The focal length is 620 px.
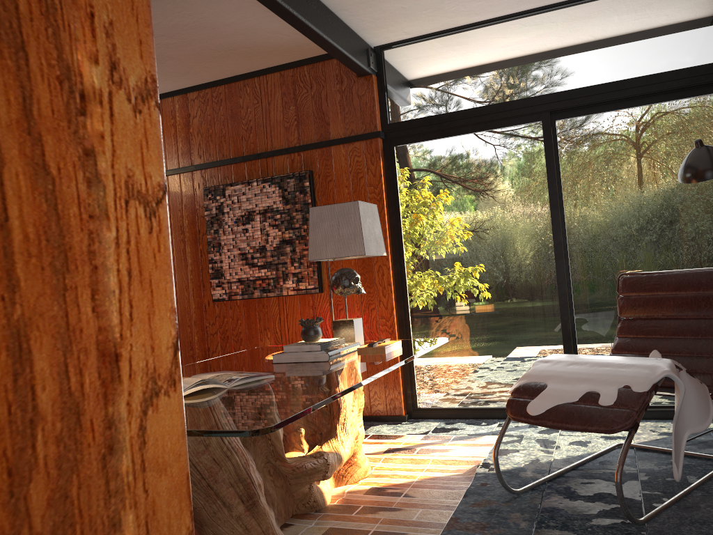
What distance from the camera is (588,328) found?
12.6 feet

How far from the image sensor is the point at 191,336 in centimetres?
481

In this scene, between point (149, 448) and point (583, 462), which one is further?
point (583, 462)

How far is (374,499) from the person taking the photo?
2.72m

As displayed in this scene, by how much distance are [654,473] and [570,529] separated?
0.74m

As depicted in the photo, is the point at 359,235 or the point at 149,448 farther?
the point at 359,235

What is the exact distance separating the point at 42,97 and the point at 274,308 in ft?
13.9

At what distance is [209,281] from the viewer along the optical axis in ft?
15.5

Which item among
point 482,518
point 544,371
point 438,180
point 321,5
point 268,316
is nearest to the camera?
point 482,518

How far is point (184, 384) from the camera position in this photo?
2.08m

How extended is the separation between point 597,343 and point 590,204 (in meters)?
0.86

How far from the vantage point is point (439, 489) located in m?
2.79

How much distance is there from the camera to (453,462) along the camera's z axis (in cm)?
313

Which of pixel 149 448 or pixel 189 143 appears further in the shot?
pixel 189 143

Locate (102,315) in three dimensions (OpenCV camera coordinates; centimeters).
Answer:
(-15, 3, 37)

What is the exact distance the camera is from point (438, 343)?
3.00 m

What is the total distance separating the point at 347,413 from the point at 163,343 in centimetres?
257

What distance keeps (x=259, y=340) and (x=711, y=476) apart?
2.99 metres

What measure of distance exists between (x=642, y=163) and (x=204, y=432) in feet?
10.5

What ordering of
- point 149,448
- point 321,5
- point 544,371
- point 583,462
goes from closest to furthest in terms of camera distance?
1. point 149,448
2. point 544,371
3. point 583,462
4. point 321,5

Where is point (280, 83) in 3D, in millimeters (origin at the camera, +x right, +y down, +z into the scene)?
(-554, -1334, 4488)

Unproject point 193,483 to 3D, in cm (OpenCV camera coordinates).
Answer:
(-53, 71, 202)

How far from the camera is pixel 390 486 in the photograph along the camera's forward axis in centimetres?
288
